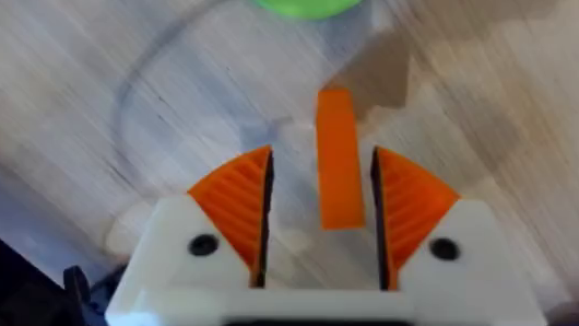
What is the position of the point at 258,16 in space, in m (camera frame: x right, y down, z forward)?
(-0.017, -0.083, 0.225)

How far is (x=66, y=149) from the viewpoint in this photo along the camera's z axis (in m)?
0.272

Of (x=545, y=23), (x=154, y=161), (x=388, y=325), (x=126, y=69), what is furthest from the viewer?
(x=154, y=161)

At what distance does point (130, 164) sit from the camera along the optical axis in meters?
0.273

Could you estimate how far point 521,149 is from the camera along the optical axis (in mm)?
245

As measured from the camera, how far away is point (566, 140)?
240 mm

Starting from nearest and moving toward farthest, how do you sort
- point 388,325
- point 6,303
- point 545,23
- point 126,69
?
point 388,325
point 545,23
point 126,69
point 6,303

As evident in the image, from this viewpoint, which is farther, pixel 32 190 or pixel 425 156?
pixel 32 190

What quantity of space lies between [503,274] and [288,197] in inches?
6.63

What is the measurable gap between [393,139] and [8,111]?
0.805 feet

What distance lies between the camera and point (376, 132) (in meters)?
0.249

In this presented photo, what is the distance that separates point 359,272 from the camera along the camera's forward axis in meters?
0.298

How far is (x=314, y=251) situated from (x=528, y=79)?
180 millimetres

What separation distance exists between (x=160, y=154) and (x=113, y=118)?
3.6cm

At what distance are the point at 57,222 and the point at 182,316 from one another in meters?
0.229

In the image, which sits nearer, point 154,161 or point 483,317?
point 483,317

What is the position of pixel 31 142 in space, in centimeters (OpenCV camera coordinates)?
(-16.9, -1.4, 27.2)

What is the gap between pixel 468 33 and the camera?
219mm

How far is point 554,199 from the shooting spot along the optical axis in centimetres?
25.9

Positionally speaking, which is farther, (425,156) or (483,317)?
(425,156)

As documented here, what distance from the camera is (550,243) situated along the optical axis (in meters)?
0.273

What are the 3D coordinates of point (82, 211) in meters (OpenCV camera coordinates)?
(-0.145, 0.034, 0.292)

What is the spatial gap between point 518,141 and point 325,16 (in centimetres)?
14.6
